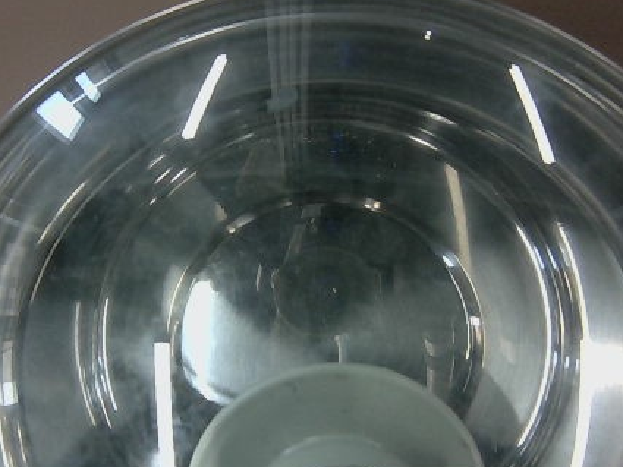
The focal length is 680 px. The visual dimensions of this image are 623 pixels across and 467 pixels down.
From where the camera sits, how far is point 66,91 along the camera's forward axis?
19.0 cm

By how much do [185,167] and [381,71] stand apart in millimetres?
80

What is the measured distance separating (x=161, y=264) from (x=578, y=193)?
15.3 centimetres

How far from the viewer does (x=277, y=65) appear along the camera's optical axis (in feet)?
0.700

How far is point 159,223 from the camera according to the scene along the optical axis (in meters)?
0.257

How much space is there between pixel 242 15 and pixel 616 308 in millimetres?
153

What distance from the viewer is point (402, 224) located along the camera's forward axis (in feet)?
0.895

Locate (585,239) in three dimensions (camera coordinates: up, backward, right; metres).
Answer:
(-0.002, -0.229, 0.091)

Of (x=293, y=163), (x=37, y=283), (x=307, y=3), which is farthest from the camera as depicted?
(x=293, y=163)

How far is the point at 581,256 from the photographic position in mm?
235

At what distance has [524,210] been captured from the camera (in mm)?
245

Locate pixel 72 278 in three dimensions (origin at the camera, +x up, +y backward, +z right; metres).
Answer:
(-0.016, -0.238, -0.085)

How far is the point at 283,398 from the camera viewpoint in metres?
0.157

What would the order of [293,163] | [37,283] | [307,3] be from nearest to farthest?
[307,3], [37,283], [293,163]

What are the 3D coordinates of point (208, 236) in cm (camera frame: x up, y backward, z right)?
(-0.1, -27.0, -4.1)

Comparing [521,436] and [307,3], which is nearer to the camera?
[307,3]

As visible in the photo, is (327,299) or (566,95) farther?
(327,299)

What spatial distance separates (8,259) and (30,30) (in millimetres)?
150

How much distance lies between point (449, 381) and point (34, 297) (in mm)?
164

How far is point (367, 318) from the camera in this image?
11.06 inches

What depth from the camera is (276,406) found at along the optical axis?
156 millimetres

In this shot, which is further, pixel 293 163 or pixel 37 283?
pixel 293 163

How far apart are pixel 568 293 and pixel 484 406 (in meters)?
0.059
